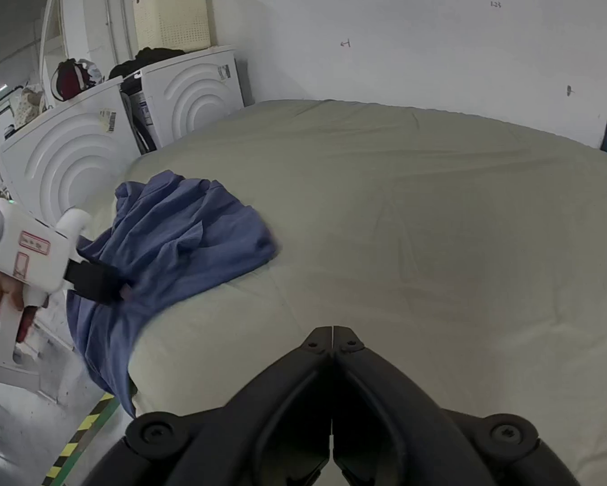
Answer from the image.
1. Point x=272, y=38 is how far from the camera? No need to be exact. Reply in plain English.
By my estimate, point x=272, y=38 is 42 in from the camera.
2. Is point x=208, y=137 less than 80 in out from the lens?
yep
3. How much further away from here is point x=543, y=162 than point x=242, y=249? No need to be exact. Reply in plain English.
Compared with point x=242, y=249, point x=543, y=162 is farther from the lens by 3 in.
4. distance point x=343, y=221 and point x=222, y=294
No need to be exact. Reply in plain English.
Straight-line distance, point x=343, y=221 to point x=222, y=294: 8 in.
5. Please tell me the depth of point x=222, y=294 as seen from the camera. No need to be exact. Reply in plain English.
From the lens, point x=222, y=294 is about 12 in away.
6. Work out how far point x=395, y=251 is from the camera's viewpoint. No need to be exact. Reply in plain English.
Point x=395, y=251 has a depth from the camera of 12 in.
7. Point x=343, y=221 — depth? No need to be exact. Reply in plain English.
Point x=343, y=221 lies at roughly 15 in from the camera.
